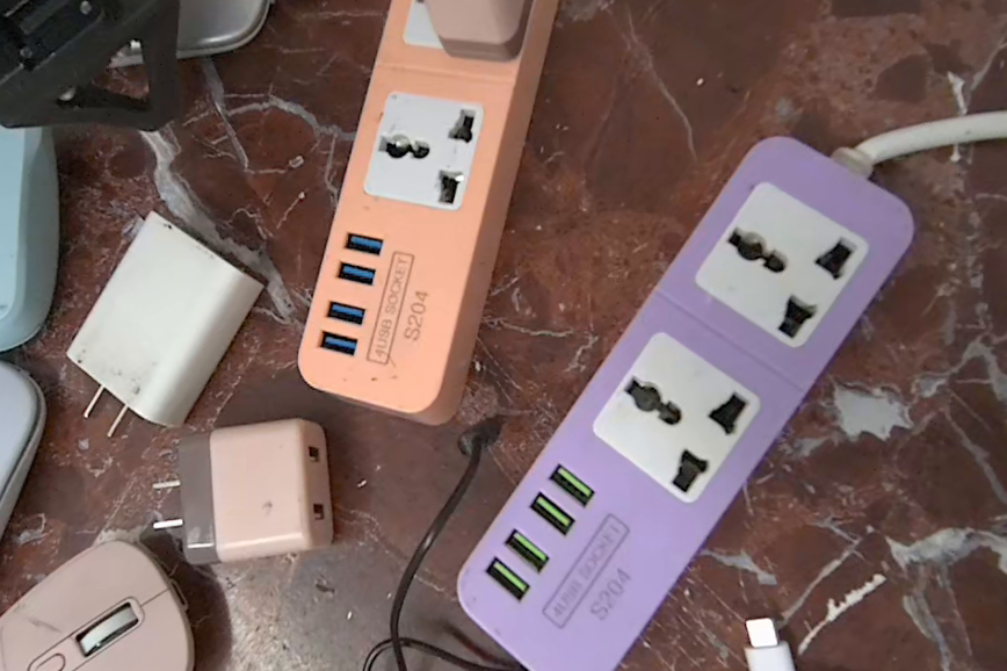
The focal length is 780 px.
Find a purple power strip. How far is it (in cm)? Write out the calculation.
Position in the image: (694, 395)
Opposite edges: (513, 654), (848, 172)
Apparent span = sqrt((848 - 513)^2 + (654 - 172)^2) = 587 px
Physical span ≈ 15.8 cm
Depth = focal length * physical span / apparent span = 780 * 15.8 / 587 = 21.0 cm
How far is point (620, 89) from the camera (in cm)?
27.2
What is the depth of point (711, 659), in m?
0.238
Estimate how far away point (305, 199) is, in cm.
29.7
